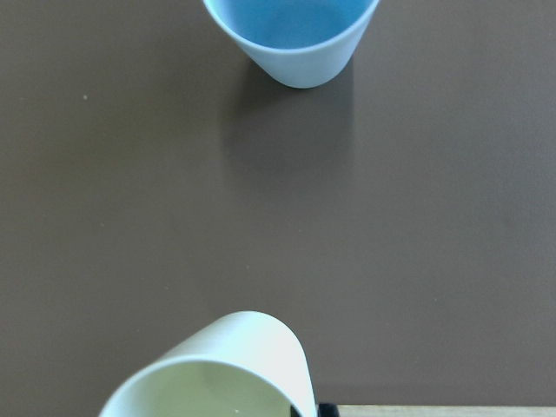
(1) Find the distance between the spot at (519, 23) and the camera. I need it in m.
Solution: Around 0.221 m
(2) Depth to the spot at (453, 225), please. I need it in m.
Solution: Around 0.226 m
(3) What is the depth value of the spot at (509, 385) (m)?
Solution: Around 0.223 m
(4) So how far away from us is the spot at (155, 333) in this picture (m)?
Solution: Around 0.250 m
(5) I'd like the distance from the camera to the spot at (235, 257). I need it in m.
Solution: Around 0.243 m
